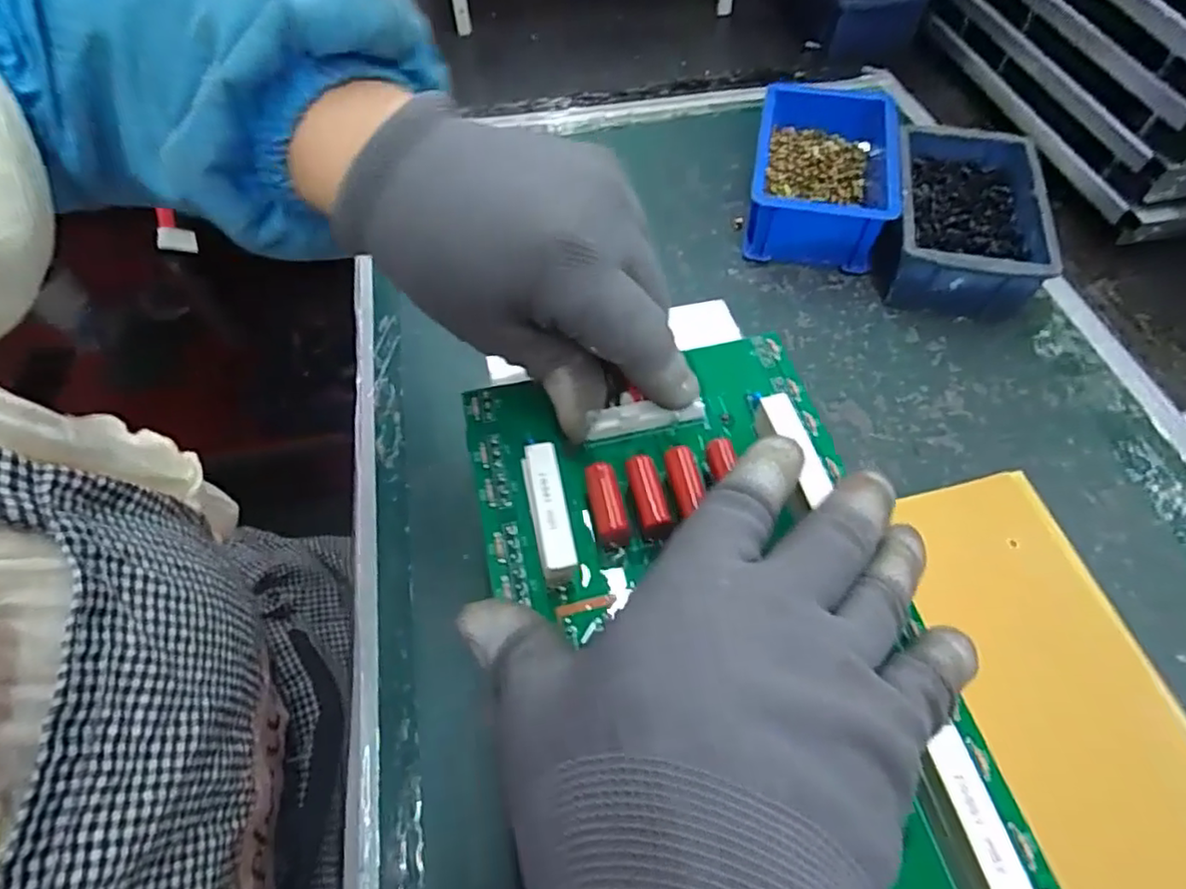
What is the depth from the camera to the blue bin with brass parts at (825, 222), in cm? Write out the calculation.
Opposite edges: (823, 89), (823, 266)
True size across the line of sight ≈ 13.5 cm
Size in the image = 266 − 89 = 177 px
Focal length ≈ 630 px
Distance from the camera = focal length × true size / size in the image = 630 × 13.5 / 177 = 48.1 cm
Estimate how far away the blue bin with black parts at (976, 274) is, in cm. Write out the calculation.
Opposite edges: (970, 129), (970, 318)
True size across the line of sight ≈ 13.4 cm
Size in the image = 318 − 129 = 189 px
Distance from the camera = focal length × true size / size in the image = 630 × 13.4 / 189 = 44.7 cm
